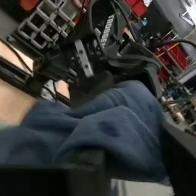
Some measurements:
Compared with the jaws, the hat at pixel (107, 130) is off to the left.
